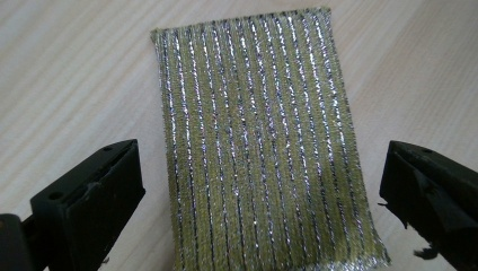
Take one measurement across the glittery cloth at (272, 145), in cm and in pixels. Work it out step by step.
Actual span ≈ 9.3 cm
Edge pixels: (167, 156), (352, 137)
Span in pixels = √((352 − 167)² + (156 − 137)²) = 186 px
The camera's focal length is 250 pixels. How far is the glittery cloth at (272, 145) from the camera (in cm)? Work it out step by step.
Distance from the camera = focal length × actual span ÷ span in pixels = 250 × 9.3 ÷ 186 = 12.5 cm
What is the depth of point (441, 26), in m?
0.141
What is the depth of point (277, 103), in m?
0.126
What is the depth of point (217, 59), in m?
0.131
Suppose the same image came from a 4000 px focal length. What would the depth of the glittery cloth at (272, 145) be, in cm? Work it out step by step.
Distance from the camera = focal length × actual span ÷ span in pixels = 4000 × 9.3 ÷ 186 = 200.0 cm
